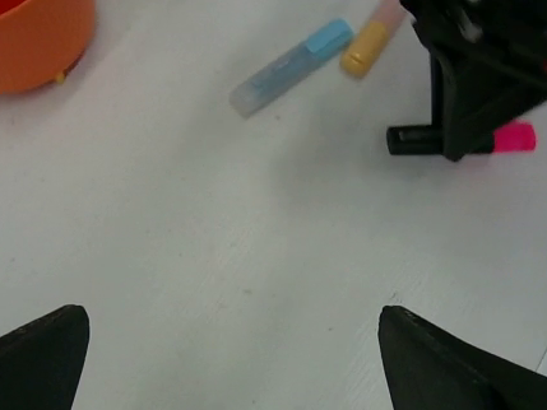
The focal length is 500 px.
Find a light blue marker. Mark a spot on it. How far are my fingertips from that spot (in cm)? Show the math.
Where the fingertips would meet: pixel (231, 318), depth ≈ 14.9 cm
Light blue marker: pixel (325, 43), depth ≈ 40.1 cm
Ahead = object depth - fingertip depth = 40.1 - 14.9 = 25.2 cm
Right of the fingertips ≈ 6.6 cm
Down from the fingertips ≈ -19.4 cm
Distance = √(ahead² + right² + down²) = √(25.2² + 6.6² + (-19.4)²) = 32.5 cm
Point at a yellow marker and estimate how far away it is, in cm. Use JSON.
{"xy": [362, 54], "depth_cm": 40.1}
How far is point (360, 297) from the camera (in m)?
0.37
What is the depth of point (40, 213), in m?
0.38
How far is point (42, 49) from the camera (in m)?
0.34
